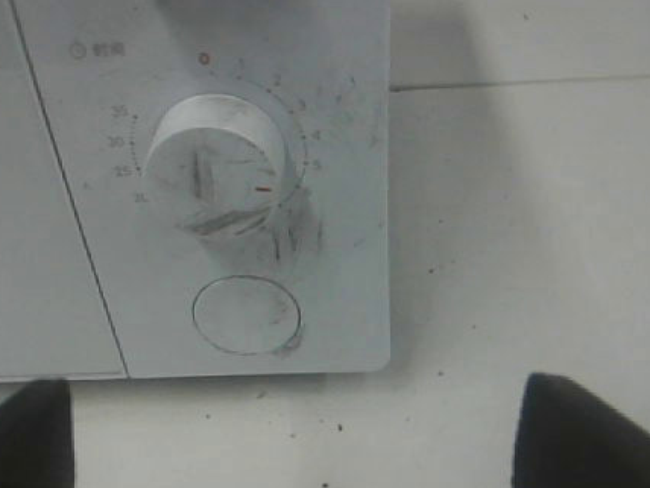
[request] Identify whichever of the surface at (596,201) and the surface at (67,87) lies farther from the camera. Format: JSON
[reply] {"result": "surface at (596,201)"}
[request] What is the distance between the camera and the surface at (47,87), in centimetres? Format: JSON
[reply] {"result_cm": 20.0}
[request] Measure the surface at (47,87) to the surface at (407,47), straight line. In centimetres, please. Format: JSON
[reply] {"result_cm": 36.3}
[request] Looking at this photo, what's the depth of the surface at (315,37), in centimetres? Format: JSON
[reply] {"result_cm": 18.9}
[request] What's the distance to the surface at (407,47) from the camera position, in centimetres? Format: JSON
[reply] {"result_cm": 52.5}
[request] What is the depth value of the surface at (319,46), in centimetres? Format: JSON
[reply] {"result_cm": 19.0}
